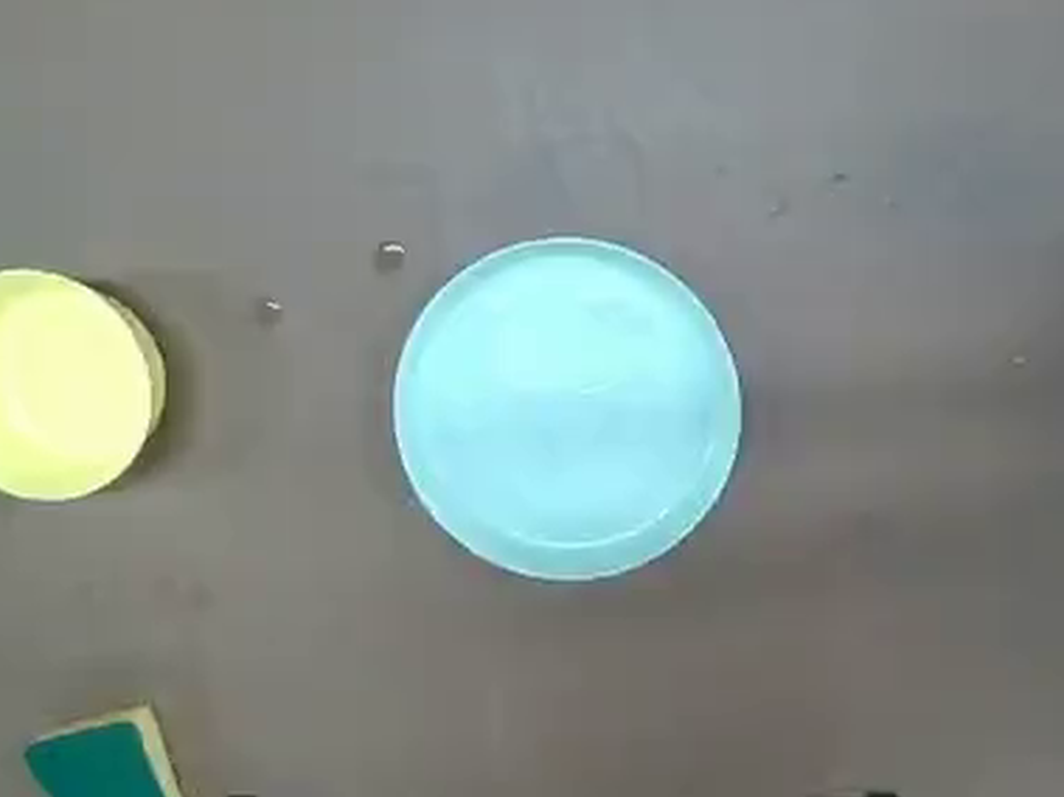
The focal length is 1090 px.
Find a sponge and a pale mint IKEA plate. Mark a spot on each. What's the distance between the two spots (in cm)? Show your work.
Sponge: pixel (105, 773), depth ≈ 61.9 cm
Pale mint IKEA plate: pixel (565, 380), depth ≈ 58.7 cm
Difference in the image plane ≈ 34.7 cm
Depth difference = 61.9 - 58.7 = 3.2 cm
Distance = sqrt(difference in the image plane^2 + depth difference^2) = sqrt(34.7^2 + 3.2^2) = 34.8 cm
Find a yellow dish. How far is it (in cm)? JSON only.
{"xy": [43, 374], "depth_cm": 58.9}
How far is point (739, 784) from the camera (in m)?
0.643
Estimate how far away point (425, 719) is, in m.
0.636
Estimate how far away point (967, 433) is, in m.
0.594
